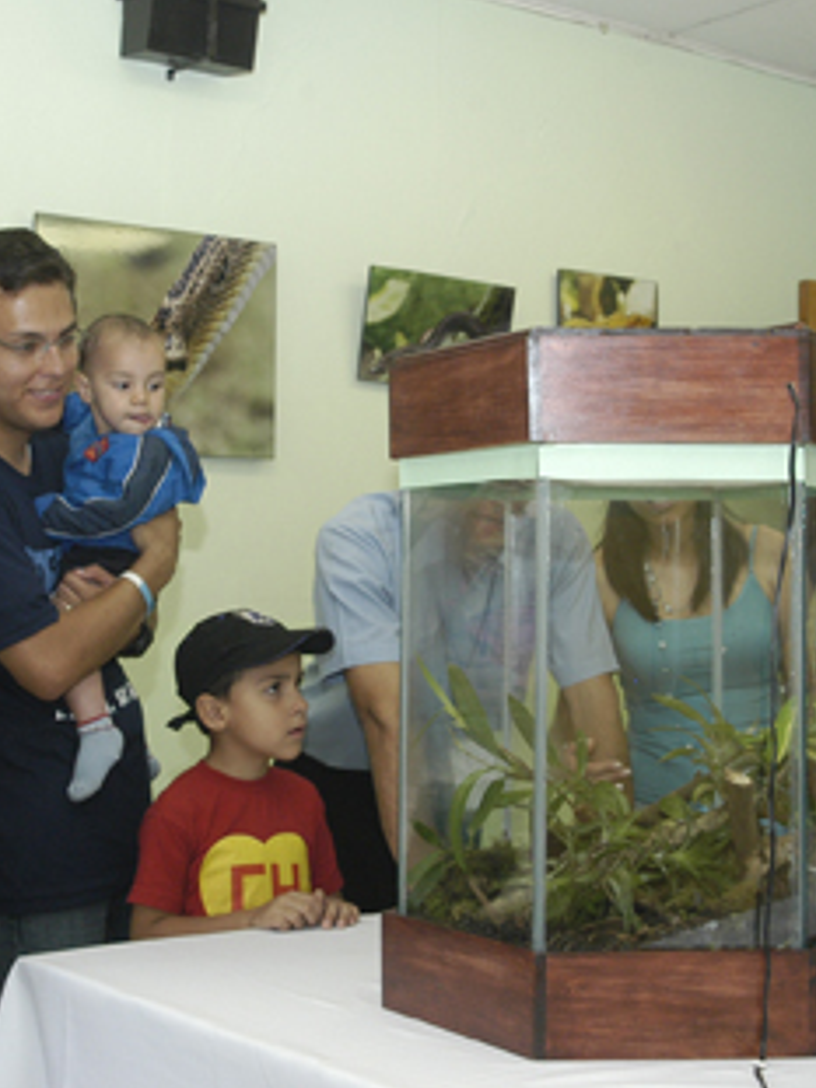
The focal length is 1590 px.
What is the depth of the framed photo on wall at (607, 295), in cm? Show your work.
Edge pixels: (556, 298), (658, 298)
Physical size: about 30.7 cm
Size in the image = 658 - 556 = 102 px
Distance = focal length * physical size / size in the image = 1590 * 30.7 / 102 = 478.6 cm
